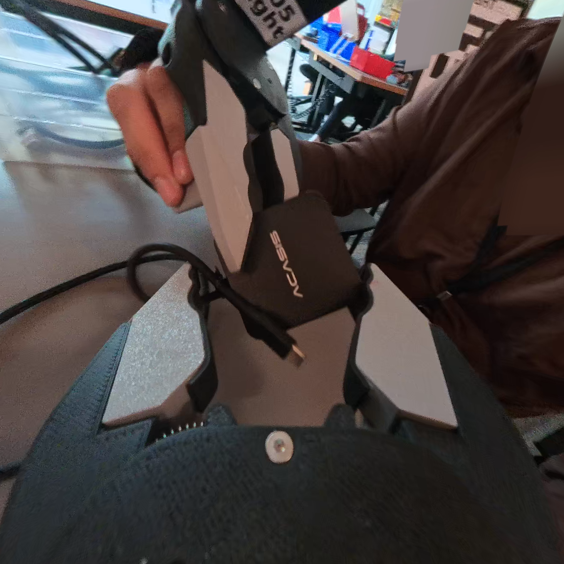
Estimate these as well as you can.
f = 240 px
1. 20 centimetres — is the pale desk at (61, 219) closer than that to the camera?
No.
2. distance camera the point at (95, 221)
The camera is 24.9 centimetres from the point at (95, 221).
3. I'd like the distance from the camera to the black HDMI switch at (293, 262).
10.6 centimetres, roughly.
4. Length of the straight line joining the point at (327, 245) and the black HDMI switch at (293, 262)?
The distance is about 1.7 centimetres.
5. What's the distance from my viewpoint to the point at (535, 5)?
About 272.6 centimetres.
